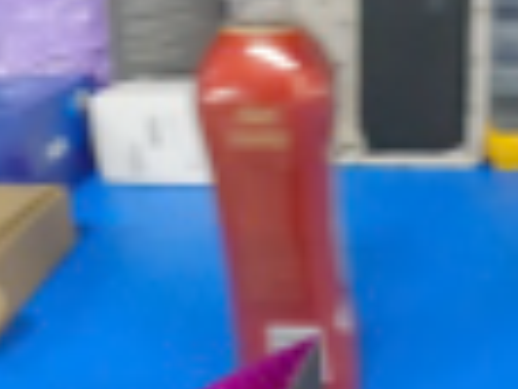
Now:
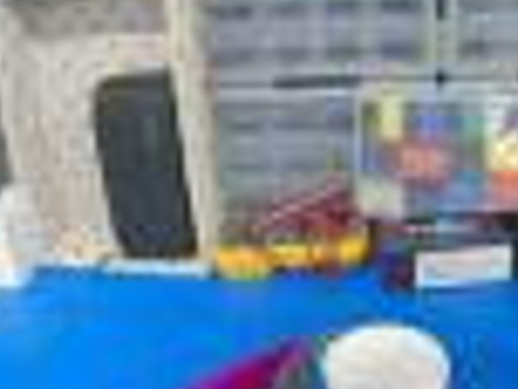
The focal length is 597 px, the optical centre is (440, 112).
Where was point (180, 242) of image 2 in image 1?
[445, 129]
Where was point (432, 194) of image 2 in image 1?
out of view
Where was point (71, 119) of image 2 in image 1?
out of view
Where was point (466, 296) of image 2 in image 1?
out of view
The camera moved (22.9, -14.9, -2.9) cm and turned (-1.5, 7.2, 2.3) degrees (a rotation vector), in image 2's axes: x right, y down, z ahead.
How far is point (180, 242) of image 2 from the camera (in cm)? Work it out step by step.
Match in image 1: (445, 129)
Lens distortion: too large to triangulate
Depth: about 62.8 cm
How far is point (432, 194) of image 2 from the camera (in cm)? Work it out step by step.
Match in image 1: out of view, so can't triangulate
Depth: about 66.6 cm
